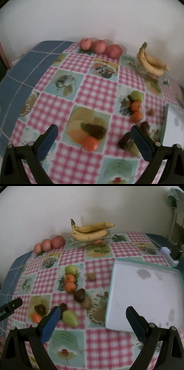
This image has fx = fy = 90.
Question: Distance from camera: which is greater, the point at x=142, y=333 or the point at x=125, y=271?
Answer: the point at x=125, y=271

Question: Give me the depth of the fruits at x=70, y=283. Roughly is fine. Spell it out.
Answer: twenty-seven centimetres

Question: Roughly how far is the fruits at x=70, y=283 from the point at x=125, y=271 in the actual scene? Roughly is fine. Spell it out.
Answer: nineteen centimetres

Question: Checking: how far is the point at x=132, y=343 from the point at x=39, y=273? Roughly is fine. Spell it out.
Answer: forty-six centimetres

Question: Please verify whether the lens is less than 20 centimetres from the point at x=39, y=273.
Answer: nope

Question: Estimate the distance that separates the point at x=118, y=342 and the point at x=109, y=346. Roughly is fine. Spell it out.
Answer: three centimetres

